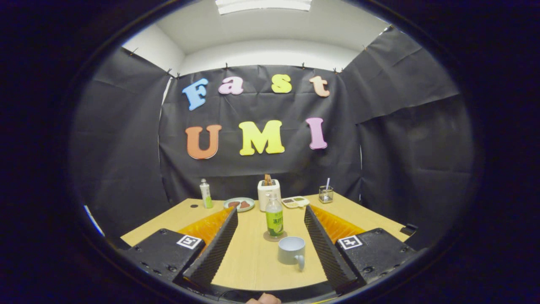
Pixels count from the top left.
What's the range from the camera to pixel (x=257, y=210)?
About 69.4 cm.
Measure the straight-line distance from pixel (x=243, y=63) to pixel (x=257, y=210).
About 152.5 cm.
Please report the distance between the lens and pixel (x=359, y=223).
Approximately 41.0 cm.
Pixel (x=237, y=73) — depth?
Estimated at 104.4 cm.
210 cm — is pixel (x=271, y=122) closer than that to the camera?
yes
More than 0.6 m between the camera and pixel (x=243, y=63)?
yes
